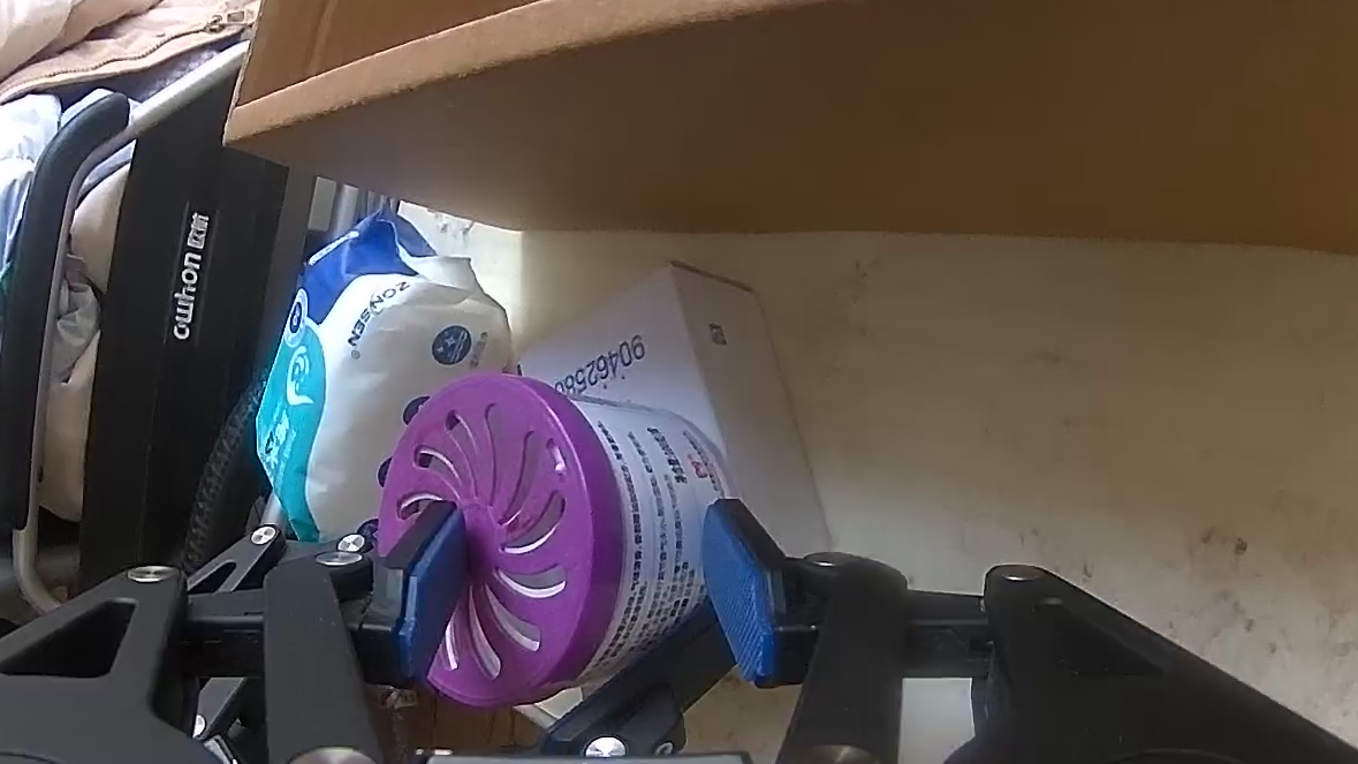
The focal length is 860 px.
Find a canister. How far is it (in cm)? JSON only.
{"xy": [593, 521], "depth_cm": 11.7}
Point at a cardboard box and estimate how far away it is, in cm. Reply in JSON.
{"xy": [939, 129], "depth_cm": 12.9}
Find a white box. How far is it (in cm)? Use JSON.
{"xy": [708, 371], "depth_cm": 19.6}
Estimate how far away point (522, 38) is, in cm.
13.3
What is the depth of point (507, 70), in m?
0.140
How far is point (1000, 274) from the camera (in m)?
0.188
